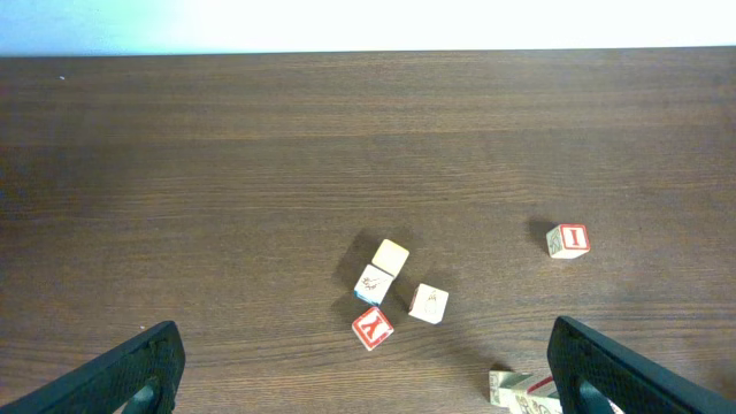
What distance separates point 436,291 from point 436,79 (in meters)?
0.309

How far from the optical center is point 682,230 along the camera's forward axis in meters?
0.455

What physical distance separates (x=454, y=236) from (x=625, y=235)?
0.211 meters

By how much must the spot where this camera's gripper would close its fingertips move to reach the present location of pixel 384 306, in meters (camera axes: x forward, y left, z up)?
(0.306, -0.017, -0.072)

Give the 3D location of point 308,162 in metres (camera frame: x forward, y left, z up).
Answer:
(0.467, 0.076, 0.057)

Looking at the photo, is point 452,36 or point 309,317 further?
point 452,36

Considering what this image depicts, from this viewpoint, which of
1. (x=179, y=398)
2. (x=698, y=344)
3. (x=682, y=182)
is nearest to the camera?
(x=179, y=398)

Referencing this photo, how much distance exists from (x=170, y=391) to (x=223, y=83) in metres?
0.498

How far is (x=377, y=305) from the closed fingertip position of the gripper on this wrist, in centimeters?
29.5

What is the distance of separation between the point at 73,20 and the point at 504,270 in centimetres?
61.5

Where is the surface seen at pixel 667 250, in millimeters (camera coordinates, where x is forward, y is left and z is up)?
(444, -358, -50)

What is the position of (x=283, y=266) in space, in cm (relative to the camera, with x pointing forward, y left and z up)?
(41.3, 9.5, -6.4)

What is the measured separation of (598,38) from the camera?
55.6 cm

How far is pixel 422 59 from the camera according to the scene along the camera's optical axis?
0.547 metres

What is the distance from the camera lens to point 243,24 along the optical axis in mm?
493

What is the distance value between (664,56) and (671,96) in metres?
0.078

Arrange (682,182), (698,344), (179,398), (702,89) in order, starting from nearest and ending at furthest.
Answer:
(179,398)
(698,344)
(682,182)
(702,89)

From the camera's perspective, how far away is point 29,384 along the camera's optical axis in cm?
35.4

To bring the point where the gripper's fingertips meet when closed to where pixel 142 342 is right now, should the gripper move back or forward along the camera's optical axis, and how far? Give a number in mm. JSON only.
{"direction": "back", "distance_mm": 18}

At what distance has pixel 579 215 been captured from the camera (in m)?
0.456

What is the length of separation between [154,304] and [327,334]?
184 mm

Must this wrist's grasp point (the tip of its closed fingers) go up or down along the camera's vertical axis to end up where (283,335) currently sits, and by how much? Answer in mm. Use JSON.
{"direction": "down", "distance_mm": 97}

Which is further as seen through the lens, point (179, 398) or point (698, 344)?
point (698, 344)

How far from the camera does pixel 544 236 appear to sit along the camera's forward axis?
443mm

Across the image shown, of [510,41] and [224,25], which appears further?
[510,41]

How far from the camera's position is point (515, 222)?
449 millimetres

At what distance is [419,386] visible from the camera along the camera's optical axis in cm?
37.1
